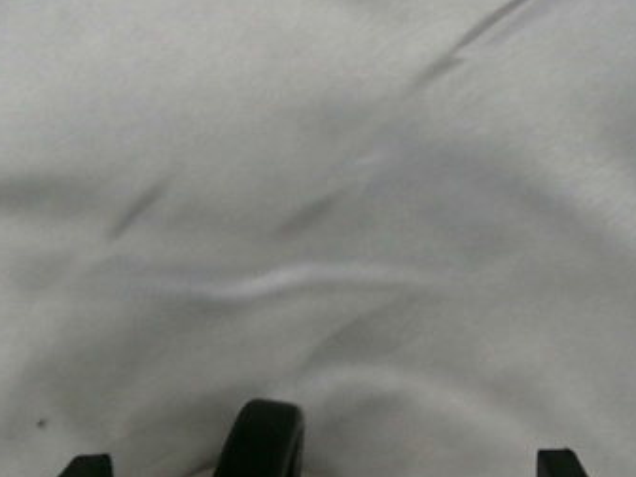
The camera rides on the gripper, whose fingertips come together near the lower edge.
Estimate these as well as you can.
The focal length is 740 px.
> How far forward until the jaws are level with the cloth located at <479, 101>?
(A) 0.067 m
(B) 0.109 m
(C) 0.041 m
C
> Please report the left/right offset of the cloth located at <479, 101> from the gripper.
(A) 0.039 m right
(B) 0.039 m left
A
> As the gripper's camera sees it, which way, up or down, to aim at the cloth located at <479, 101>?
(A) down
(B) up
B
